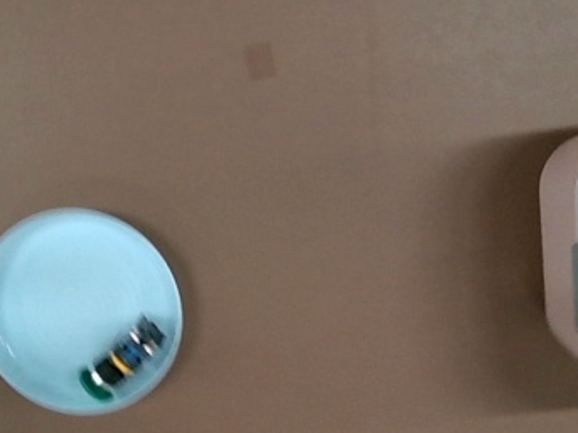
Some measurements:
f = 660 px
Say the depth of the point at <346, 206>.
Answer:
58.5 centimetres
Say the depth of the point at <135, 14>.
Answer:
55.9 centimetres
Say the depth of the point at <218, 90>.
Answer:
56.9 centimetres
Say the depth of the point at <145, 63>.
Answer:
56.4 centimetres
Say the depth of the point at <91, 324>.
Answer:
58.7 centimetres
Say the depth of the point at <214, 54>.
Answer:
56.5 centimetres
